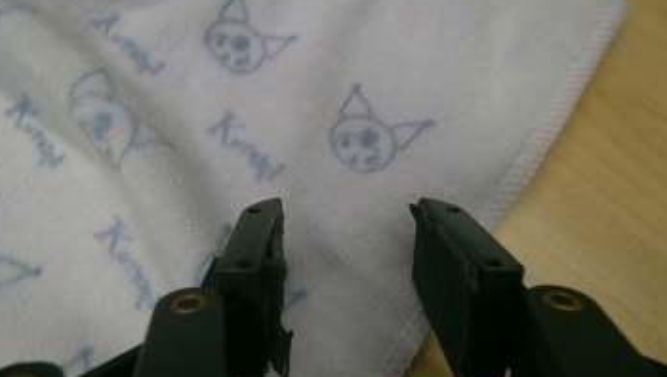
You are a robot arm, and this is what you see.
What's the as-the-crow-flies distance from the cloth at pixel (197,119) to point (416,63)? 2.9 in
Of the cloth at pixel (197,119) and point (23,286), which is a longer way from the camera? the cloth at pixel (197,119)
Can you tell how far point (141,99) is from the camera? 5.2 in
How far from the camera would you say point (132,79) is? 5.4 in
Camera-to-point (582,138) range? 5.3 in
